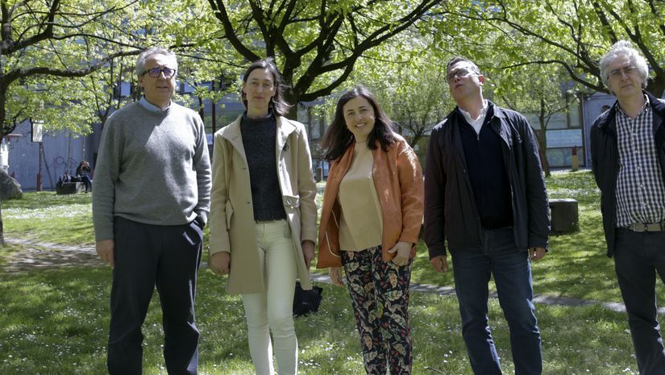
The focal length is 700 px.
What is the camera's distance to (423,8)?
997cm

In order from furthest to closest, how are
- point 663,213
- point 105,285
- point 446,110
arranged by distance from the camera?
point 446,110 > point 105,285 > point 663,213

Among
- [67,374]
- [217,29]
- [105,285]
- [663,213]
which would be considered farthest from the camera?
[217,29]

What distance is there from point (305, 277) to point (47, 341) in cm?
372

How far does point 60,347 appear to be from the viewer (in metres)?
6.53

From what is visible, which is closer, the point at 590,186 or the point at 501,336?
the point at 501,336

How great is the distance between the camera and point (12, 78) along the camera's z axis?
13504 mm

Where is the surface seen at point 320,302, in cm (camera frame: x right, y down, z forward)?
(-13, 129, 796)

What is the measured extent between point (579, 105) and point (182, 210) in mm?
40175

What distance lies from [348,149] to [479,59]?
641cm

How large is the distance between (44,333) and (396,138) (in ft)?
15.2

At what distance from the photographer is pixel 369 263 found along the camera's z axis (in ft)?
13.2

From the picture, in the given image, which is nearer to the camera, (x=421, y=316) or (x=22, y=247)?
(x=421, y=316)

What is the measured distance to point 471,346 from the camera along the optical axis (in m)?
4.10

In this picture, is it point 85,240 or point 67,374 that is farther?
point 85,240

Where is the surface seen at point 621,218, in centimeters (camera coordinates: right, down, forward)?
(170, 18, 398)

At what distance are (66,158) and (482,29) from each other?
39638 millimetres

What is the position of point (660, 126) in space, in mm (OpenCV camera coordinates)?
(1892, -352, 3876)

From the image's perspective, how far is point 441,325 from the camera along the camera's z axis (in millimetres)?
6784

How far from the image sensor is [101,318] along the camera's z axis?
770 cm

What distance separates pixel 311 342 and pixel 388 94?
22338 mm

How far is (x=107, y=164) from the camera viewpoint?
4185 mm

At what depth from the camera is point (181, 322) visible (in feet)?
14.3
